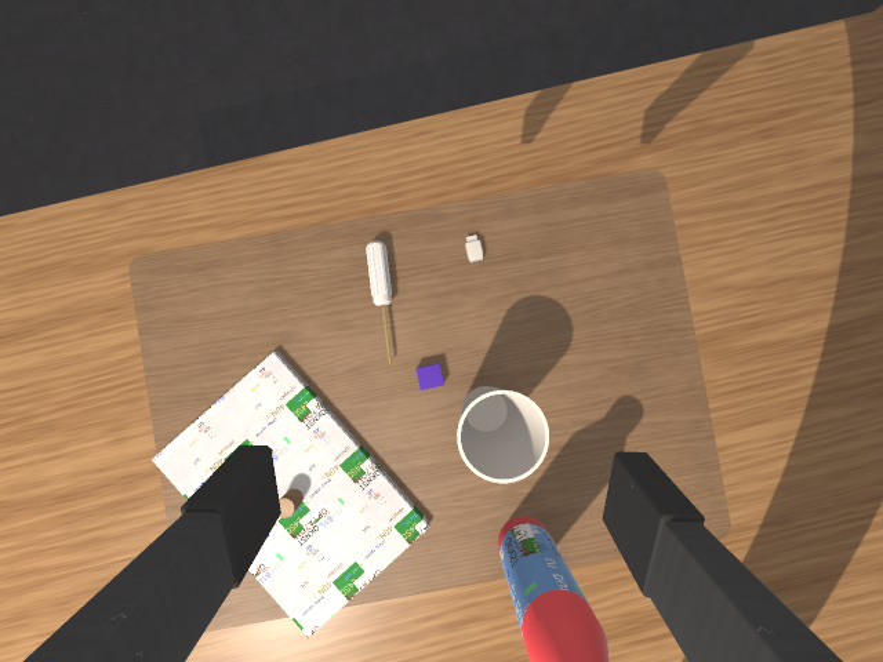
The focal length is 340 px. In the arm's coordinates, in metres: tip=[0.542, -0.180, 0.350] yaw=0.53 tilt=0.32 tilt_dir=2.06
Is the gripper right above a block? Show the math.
Block: at (429, 377)
Where the gripper would land: (440, 378)
Offset right in the image ~ -0.011 m
Offset up in the image ~ 0.002 m
Image right, in the arm's axes = (cos(yaw), sin(yaw)) = (cos(0.53), sin(0.53)) = (0.863, 0.506)
Image up, in the arm's axes = (-sin(yaw), cos(yaw)) = (-0.506, 0.863)
Move = offset right * image right + offset up * image up = -0.011 * (0.863, 0.506) + 0.002 * (-0.506, 0.863) = (-0.011, -0.004) m
Goal = tip + move = (0.542, -0.180) + (-0.011, -0.004) = (0.531, -0.184) m
Distance to move = sqrt((-0.011)**2 + (-0.004)**2) = 0.012 m
Lined up (within 0.02 m)? 0.012 < 0.02, so yes
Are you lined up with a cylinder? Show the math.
Cylinder: at (290, 502)
Where the gripper would land: (440, 378)
Offset right in the image ~ -0.145 m
Offset up in the image ~ -0.121 m
Image right, in the arm's axes = (cos(yaw), sin(yaw)) = (cos(0.53), sin(0.53)) = (0.863, 0.506)
Image up, in the arm's axes = (-sin(yaw), cos(yaw)) = (-0.506, 0.863)
Move = offset right * image right + offset up * image up = -0.145 * (0.863, 0.506) + (-0.121) * (-0.506, 0.863) = (-0.064, -0.178) m
Goal = tip + move = (0.542, -0.180) + (-0.064, -0.178) = (0.478, -0.358) m
Distance to move = sqrt((-0.064)**2 + (-0.178)**2) = 0.189 m
Lined up (within 0.02 m)? 0.189 >= 0.02, so no
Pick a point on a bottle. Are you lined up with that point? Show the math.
Bottle: at (548, 597)
Where the gripper would land: (440, 378)
Offset right in the image ~ 0.082 m
Offset up in the image ~ -0.150 m
Image right, in the arm's axes = (cos(yaw), sin(yaw)) = (cos(0.53), sin(0.53)) = (0.863, 0.506)
Image up, in the arm's axes = (-sin(yaw), cos(yaw)) = (-0.506, 0.863)
Move = offset right * image right + offset up * image up = 0.082 * (0.863, 0.506) + (-0.150) * (-0.506, 0.863) = (0.147, -0.088) m
Goal = tip + move = (0.542, -0.180) + (0.147, -0.088) = (0.689, -0.268) m
Distance to move = sqrt(0.147**2 + (-0.088)**2) = 0.171 m
Lined up (within 0.02 m)? 0.171 >= 0.02, so no
